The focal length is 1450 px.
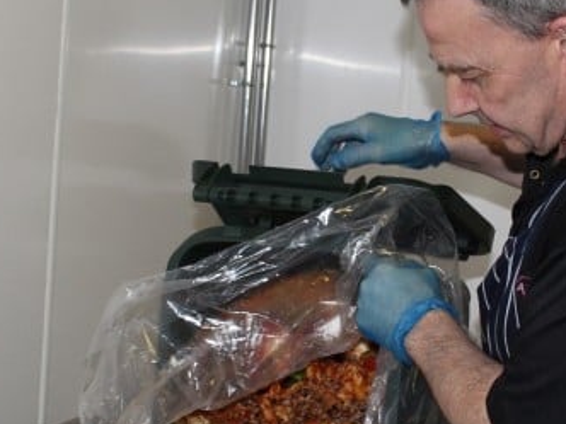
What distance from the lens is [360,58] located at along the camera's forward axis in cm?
249

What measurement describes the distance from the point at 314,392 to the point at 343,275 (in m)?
0.14

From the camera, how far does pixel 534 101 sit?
1.52 metres

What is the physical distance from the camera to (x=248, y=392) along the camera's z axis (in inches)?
61.2

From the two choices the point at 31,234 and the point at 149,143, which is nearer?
the point at 31,234

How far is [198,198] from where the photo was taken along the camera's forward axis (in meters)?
1.82

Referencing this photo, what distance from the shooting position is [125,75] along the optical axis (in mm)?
2031

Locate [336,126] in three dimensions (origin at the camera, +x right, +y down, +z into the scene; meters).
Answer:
(0.08, -0.12, 2.12)

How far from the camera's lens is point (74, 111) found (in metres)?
1.88

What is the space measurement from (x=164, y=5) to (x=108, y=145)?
277 millimetres

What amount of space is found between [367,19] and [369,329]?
105 cm

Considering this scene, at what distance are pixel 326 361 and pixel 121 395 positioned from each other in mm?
253

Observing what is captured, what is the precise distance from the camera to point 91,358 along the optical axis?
1553 millimetres

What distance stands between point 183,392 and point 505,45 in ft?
1.63

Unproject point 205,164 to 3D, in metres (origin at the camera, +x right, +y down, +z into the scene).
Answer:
(-0.10, -0.06, 1.86)

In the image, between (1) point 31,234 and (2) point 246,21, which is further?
(2) point 246,21

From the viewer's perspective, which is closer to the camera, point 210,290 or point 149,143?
point 210,290

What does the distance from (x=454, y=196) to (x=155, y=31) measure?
0.56 m

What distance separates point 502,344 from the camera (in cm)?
162

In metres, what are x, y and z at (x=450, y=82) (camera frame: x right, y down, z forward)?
(0.18, -0.14, 1.59)

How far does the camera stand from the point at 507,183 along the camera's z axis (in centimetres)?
216
